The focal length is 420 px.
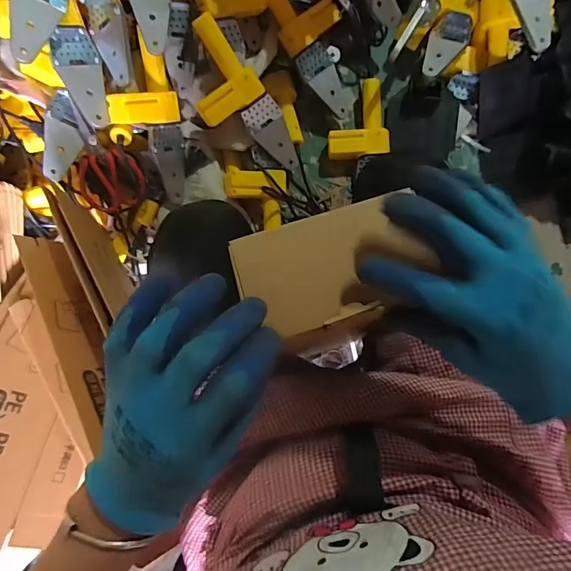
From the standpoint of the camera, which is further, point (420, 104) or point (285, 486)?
point (420, 104)

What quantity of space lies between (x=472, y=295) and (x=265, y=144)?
615mm

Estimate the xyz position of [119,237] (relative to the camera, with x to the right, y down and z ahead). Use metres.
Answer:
(-0.316, -0.091, 0.802)

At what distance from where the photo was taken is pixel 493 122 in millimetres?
785

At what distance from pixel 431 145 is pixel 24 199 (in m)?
0.76

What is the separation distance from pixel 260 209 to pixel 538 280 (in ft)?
2.00

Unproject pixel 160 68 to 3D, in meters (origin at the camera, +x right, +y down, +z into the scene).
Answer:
(-0.204, -0.353, 0.688)

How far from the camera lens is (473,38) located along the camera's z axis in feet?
2.61

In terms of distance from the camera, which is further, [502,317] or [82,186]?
[82,186]

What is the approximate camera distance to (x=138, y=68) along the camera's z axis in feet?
2.23

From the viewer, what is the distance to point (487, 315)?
0.24 meters

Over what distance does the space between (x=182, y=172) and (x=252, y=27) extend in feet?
0.95

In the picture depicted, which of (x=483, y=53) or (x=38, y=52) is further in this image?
(x=483, y=53)

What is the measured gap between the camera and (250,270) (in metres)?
0.27

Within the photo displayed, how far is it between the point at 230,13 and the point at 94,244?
0.44 metres

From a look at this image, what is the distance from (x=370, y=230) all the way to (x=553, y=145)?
634 mm

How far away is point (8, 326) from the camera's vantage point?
2.238 feet

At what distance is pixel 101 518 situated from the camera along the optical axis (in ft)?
0.84

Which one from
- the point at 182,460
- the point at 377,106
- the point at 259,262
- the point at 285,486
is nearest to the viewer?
the point at 182,460

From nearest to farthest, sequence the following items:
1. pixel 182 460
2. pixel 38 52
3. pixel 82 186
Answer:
pixel 182 460, pixel 38 52, pixel 82 186

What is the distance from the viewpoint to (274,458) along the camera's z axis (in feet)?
1.27

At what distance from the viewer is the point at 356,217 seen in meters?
0.28

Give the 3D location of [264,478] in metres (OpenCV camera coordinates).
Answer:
(-0.019, 0.170, 0.372)
